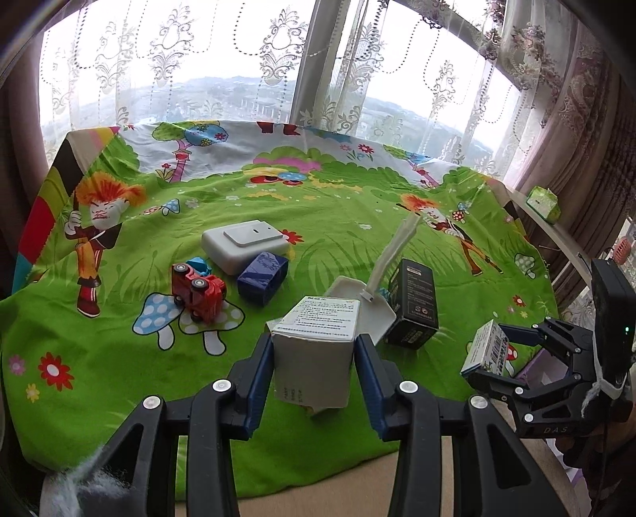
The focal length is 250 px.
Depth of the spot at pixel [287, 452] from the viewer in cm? approximately 13.3 cm
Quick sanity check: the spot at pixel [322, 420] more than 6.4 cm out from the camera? yes
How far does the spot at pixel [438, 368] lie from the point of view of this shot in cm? approximately 20.3 cm
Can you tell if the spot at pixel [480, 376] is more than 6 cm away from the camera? yes
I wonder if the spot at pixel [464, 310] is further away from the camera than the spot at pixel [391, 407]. yes
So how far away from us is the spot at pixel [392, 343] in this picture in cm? approximately 21.3 cm
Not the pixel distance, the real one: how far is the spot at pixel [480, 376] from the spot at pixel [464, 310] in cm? approximately 13.8 cm
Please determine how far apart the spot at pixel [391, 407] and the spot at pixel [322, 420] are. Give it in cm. approximately 10.9 cm
